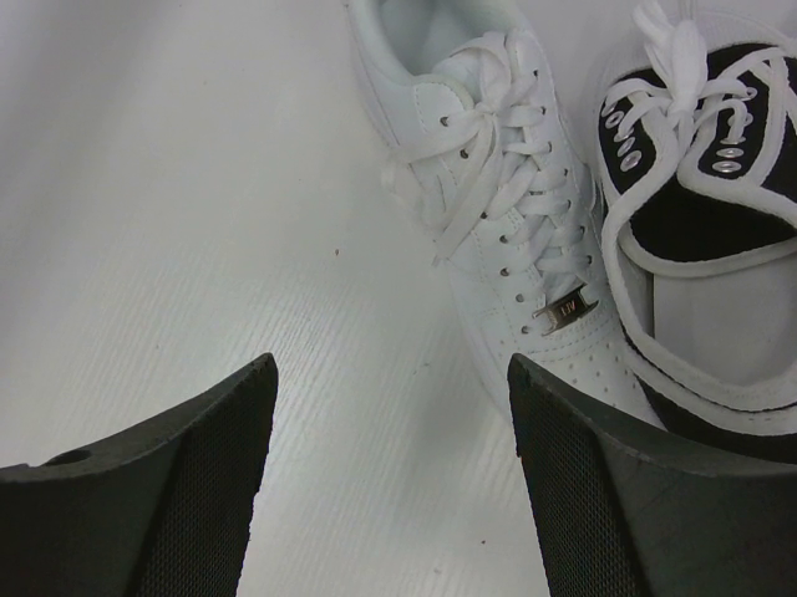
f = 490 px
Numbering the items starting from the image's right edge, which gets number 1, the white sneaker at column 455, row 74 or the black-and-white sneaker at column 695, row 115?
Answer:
the black-and-white sneaker
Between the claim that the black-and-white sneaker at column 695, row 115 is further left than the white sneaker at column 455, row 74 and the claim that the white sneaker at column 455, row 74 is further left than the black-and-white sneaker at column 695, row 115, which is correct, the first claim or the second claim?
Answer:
the second claim
